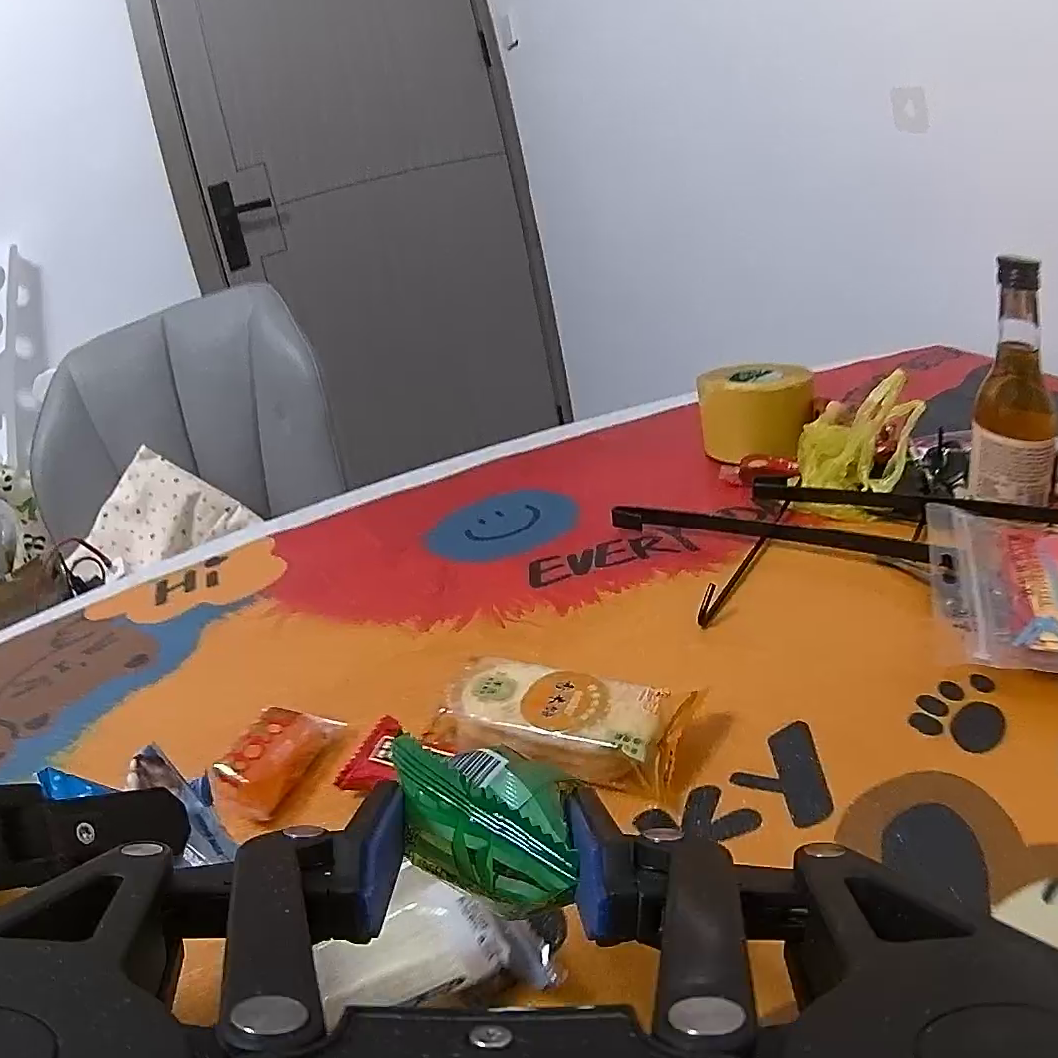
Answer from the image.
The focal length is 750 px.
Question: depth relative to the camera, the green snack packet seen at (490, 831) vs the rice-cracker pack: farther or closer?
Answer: Closer.

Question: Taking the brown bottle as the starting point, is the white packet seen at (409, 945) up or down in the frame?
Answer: Down.

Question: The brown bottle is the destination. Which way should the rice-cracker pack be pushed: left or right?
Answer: Right.

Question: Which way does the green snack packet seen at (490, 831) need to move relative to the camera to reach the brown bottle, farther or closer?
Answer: Farther.

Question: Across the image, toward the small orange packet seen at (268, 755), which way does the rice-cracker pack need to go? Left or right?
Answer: Left.

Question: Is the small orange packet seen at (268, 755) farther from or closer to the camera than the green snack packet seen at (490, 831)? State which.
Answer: Farther.

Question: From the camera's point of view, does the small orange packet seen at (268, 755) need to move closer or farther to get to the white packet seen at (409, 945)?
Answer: Closer.

